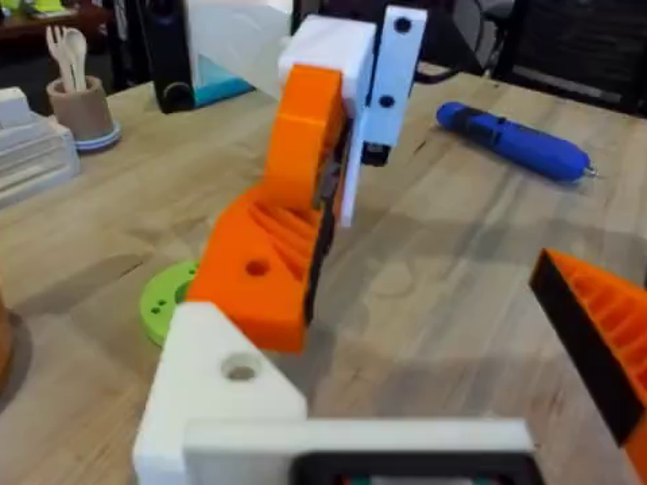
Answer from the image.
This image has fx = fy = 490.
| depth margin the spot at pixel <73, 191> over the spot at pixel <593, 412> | 15 cm. |
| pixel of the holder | <162, 299> |
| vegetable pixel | No vegetable visible. |
